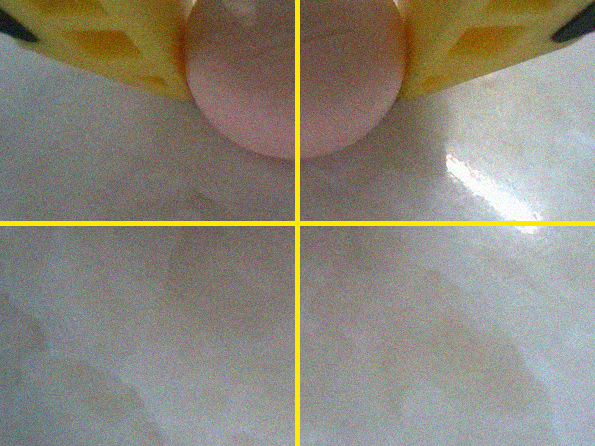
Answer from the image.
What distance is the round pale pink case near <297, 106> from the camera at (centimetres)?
7.3

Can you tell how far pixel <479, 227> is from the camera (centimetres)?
8.2

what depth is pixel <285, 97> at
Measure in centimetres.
7.2

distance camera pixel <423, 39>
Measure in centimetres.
6.9

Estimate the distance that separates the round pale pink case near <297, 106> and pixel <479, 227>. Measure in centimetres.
4.9

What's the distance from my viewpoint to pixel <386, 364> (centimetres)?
7.4

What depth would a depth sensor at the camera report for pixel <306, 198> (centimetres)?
8.4

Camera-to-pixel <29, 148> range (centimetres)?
8.8

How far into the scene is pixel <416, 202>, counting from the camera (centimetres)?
8.4

